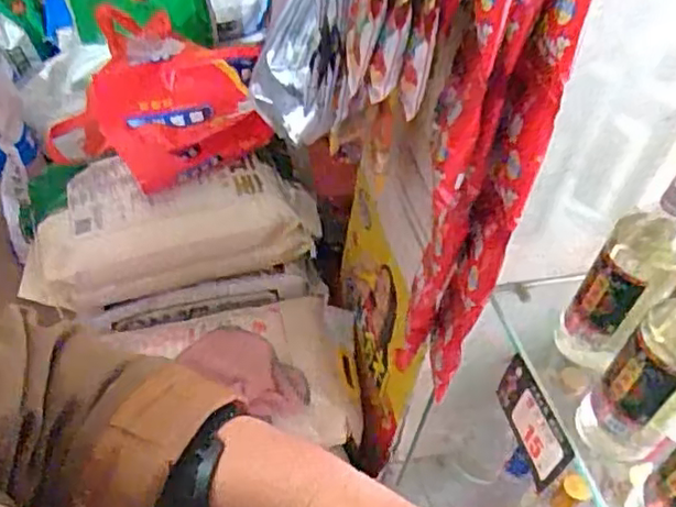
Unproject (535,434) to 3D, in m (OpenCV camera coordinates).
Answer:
(0.188, 0.176, 0.681)

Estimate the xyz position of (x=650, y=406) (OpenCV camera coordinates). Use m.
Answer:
(0.244, 0.122, 0.571)

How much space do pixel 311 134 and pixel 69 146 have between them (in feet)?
1.835

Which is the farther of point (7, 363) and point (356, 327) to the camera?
point (356, 327)

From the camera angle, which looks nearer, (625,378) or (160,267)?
(625,378)

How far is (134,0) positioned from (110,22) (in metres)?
0.141

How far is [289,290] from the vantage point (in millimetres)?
1270

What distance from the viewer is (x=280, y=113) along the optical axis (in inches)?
38.55

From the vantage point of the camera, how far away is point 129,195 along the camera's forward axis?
1146mm

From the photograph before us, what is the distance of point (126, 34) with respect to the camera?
1354 mm

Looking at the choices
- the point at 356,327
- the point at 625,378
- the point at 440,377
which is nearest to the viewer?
the point at 625,378

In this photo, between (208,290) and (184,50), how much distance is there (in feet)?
1.538

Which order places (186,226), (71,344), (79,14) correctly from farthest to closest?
(79,14) → (186,226) → (71,344)

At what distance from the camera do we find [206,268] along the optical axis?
47.42 inches

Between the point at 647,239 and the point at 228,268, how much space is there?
0.755m

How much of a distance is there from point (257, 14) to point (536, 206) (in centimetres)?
112.7

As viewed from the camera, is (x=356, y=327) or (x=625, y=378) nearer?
(x=625, y=378)

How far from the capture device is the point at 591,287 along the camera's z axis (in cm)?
64.1

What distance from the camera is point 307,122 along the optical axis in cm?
95.4

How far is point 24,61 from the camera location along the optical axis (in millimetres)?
1624

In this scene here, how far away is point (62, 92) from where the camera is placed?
1.516 m

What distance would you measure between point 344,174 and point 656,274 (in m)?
0.776

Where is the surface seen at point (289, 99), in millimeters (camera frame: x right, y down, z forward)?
(-70, -211, 960)
